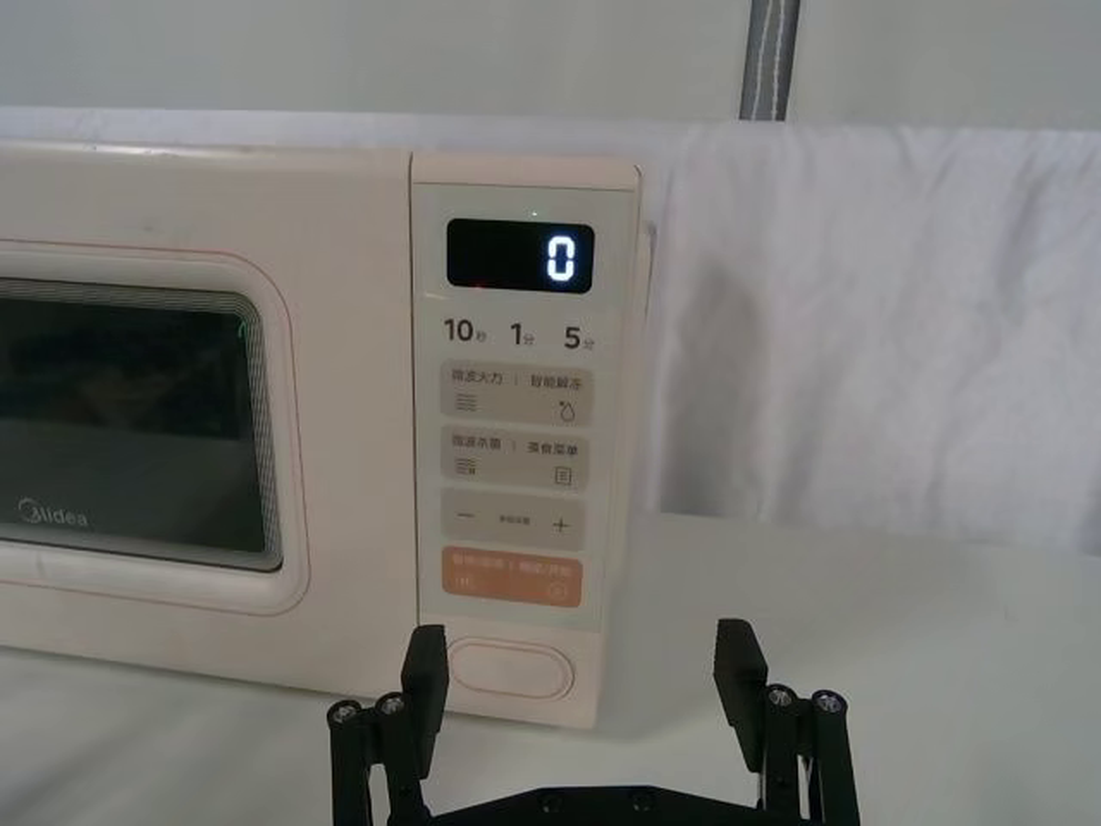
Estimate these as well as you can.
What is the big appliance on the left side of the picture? A microwave oven
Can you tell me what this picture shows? A pale pink Midea microwave sits on a white surface, with a black two-fingered gripper reaching in from the bottom edge.
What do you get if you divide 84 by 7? 12
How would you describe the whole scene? A light pink appliance with a dark door window and a control panel with Chinese labels stands on a white surface. White cloth hangs behind it, with a pale wall or panel above. The open black jaws of a gripper are visible at the bottom.
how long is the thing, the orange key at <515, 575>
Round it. Probably 6 centimetres.
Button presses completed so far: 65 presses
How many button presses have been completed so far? 65 presses
